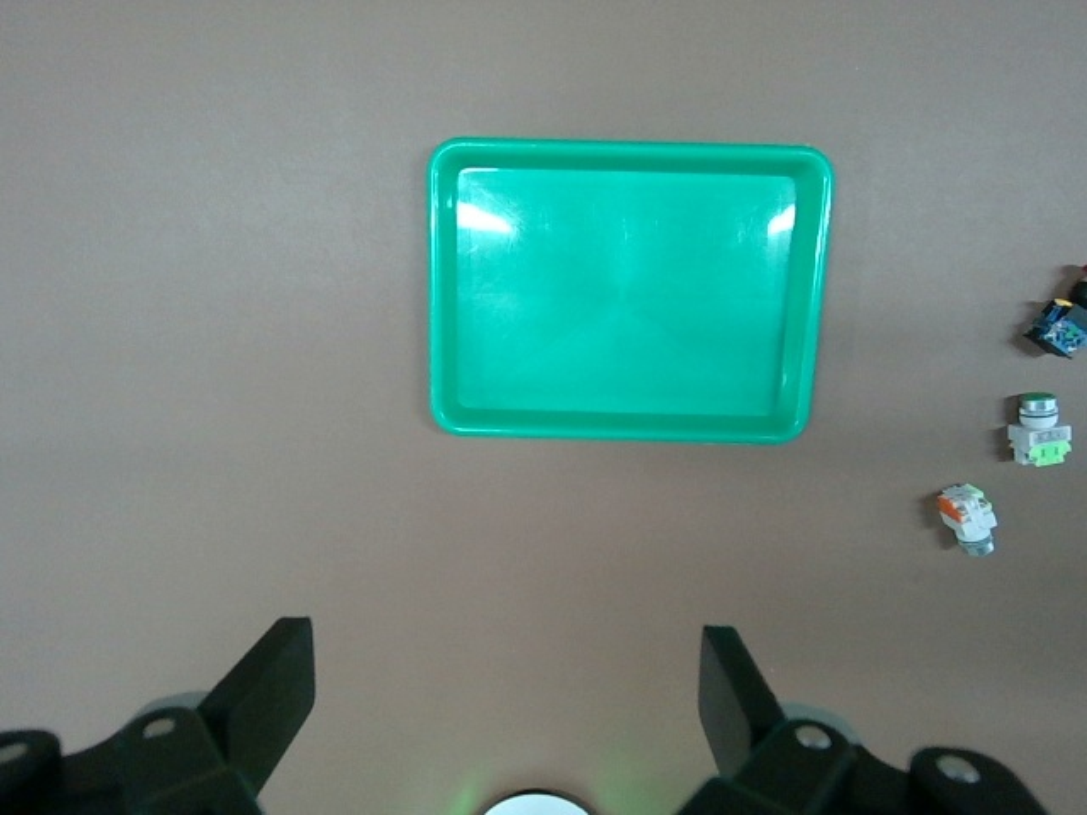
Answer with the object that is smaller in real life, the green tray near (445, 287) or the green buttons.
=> The green buttons
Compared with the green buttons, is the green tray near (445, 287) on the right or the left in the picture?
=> Left
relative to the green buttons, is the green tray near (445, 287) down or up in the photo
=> Up
